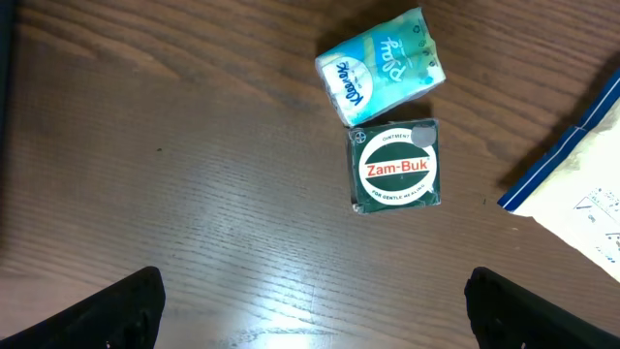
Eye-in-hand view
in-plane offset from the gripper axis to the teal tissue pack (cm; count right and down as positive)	(4.4, -4.4)
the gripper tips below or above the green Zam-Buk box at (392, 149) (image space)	below
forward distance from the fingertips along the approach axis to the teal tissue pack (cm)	14.1
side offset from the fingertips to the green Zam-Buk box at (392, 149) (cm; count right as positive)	5.7
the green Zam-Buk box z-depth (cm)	22.2
